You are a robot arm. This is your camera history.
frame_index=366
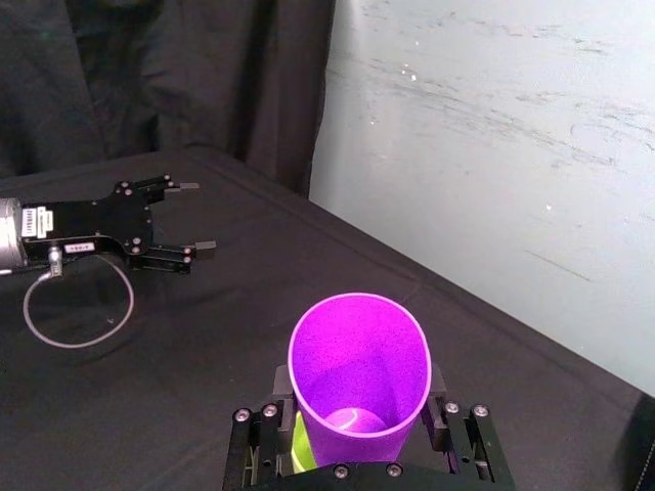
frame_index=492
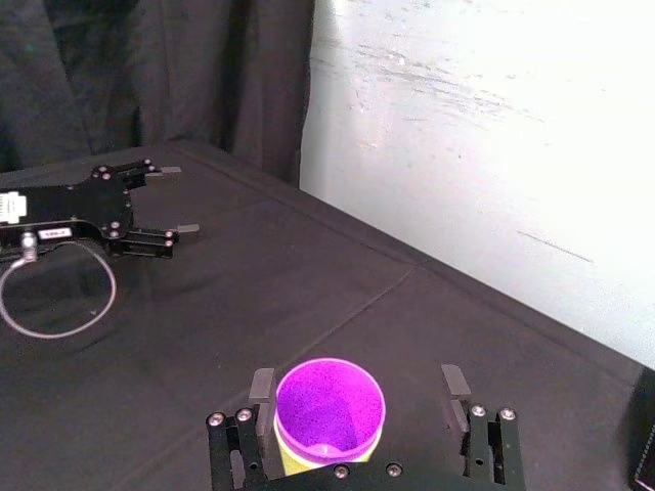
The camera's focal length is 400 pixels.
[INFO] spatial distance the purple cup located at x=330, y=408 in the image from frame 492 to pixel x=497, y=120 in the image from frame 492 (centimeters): 58
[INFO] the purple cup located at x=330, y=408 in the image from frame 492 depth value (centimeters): 27
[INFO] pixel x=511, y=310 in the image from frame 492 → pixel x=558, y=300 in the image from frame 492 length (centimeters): 31
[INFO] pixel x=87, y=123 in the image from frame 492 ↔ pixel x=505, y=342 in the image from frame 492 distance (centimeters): 75
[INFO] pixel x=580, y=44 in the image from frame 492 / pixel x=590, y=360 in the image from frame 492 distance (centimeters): 43
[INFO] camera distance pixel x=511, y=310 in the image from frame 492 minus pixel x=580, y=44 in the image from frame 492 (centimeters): -10
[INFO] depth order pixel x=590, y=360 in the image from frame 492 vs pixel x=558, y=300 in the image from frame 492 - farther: pixel x=558, y=300 in the image from frame 492
